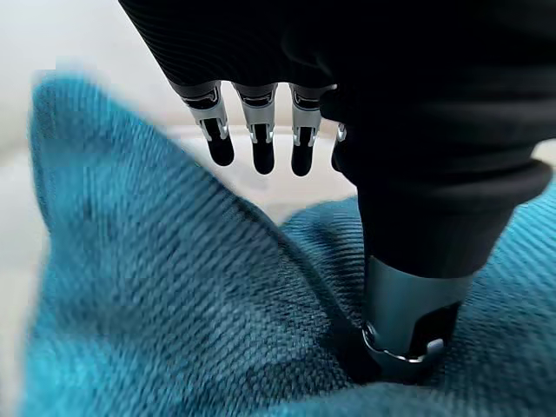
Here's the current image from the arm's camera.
<question>camera-to-spot at pixel (x=56, y=384) minus camera-to-spot at pixel (x=483, y=96)? Report lengths in cm. Number only.</question>
<answer>4.7</answer>
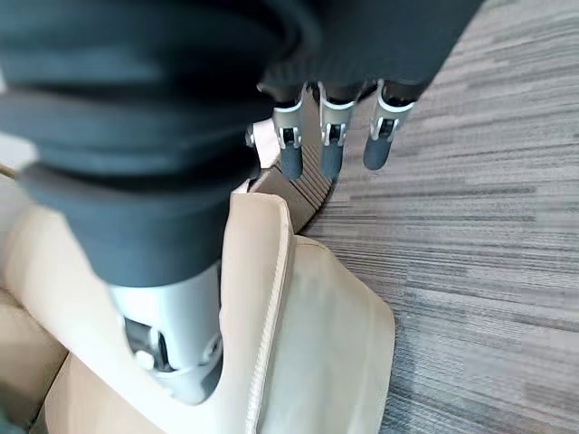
<question>camera-to-spot at pixel (x=458, y=140) minus camera-to-spot at pixel (x=334, y=78)? Report lengths in cm. Number only.</question>
<answer>62.7</answer>
